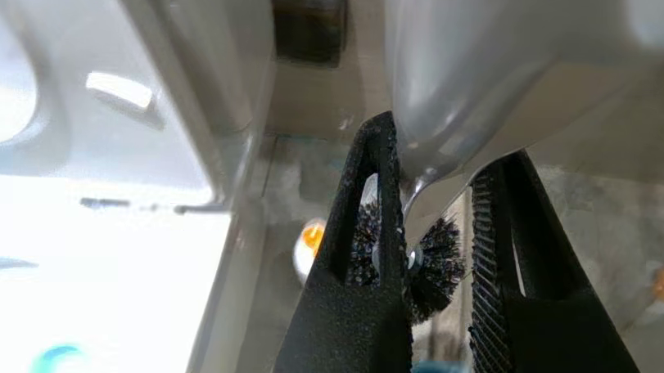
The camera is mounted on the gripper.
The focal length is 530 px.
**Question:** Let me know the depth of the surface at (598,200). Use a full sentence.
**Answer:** From the lens, the surface at (598,200) is about 95.4 centimetres away.

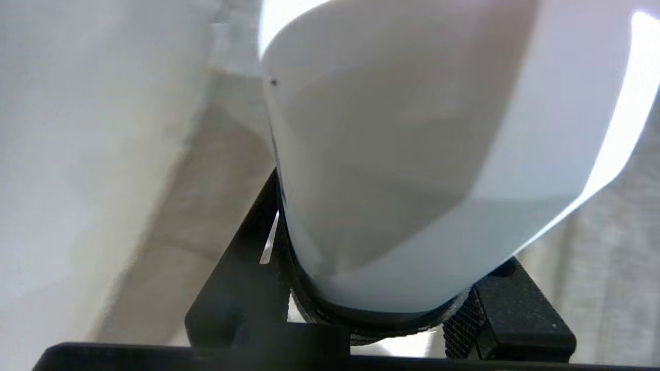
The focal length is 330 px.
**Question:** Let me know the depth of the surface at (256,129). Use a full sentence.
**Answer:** From the lens, the surface at (256,129) is about 36.3 centimetres away.

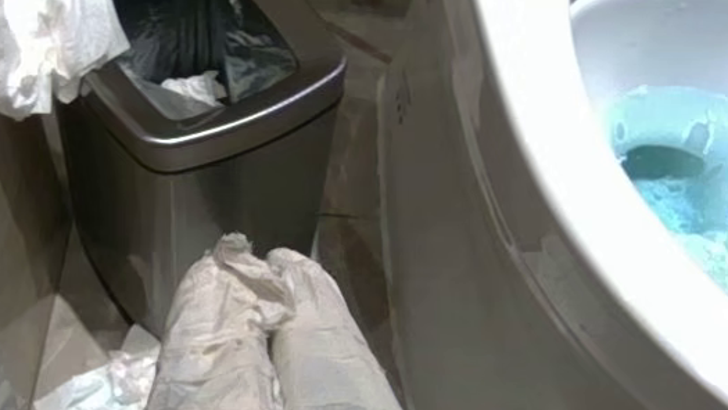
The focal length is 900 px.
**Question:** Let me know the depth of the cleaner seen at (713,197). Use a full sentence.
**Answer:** From the lens, the cleaner seen at (713,197) is about 74.2 centimetres away.

